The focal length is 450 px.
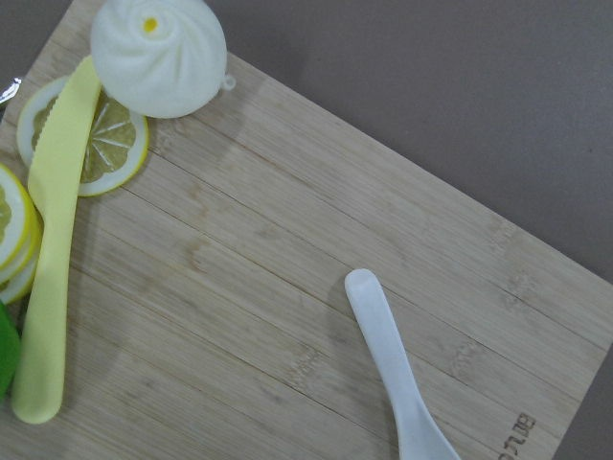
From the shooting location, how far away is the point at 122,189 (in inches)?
8.61

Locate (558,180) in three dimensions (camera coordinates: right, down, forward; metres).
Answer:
(0.143, -0.030, 0.252)

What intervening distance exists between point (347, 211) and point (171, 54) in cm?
11.0

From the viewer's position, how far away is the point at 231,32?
0.238 meters

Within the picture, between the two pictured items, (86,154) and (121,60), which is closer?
(121,60)

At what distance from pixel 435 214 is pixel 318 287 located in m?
0.073

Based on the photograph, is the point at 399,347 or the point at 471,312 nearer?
the point at 399,347

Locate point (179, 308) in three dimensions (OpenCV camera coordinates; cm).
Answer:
(-6.3, 3.7, 22.1)

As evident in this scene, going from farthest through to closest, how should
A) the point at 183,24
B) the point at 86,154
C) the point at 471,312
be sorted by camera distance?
1. the point at 471,312
2. the point at 86,154
3. the point at 183,24

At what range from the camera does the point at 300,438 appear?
8.92 inches

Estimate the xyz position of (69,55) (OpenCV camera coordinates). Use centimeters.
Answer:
(-11.6, -8.7, 21.7)

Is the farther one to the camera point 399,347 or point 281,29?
point 281,29

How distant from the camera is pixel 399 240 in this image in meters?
0.234

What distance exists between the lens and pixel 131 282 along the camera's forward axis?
21.9cm

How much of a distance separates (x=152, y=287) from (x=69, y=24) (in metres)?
0.135

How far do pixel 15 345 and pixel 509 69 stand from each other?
284mm

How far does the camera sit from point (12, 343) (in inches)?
7.38

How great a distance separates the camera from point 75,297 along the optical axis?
21.6 centimetres

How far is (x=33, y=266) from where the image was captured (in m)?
0.205

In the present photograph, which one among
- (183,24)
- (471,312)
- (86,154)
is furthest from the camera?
(471,312)

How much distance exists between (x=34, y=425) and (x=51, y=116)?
5.83 inches

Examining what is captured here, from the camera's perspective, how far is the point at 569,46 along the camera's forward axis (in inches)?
10.07

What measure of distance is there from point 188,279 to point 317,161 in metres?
0.088
